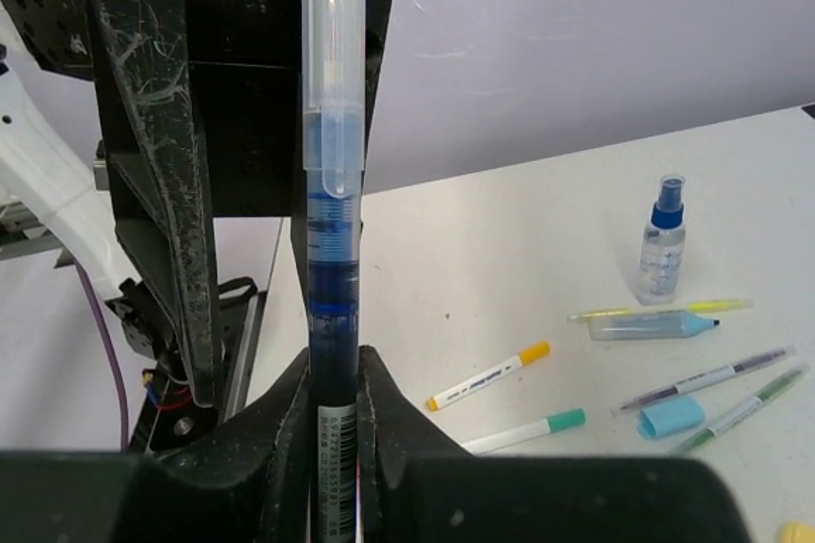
Q1. I need the width of the small blue-capped bottle seen at (662, 240).
A1. 3.2 centimeters.

Q2. I'm trying to figure out if the blue pen seen at (334, 303) or the yellow-capped marker seen at (491, 373) is closer to the camera. Which?
A2. The blue pen.

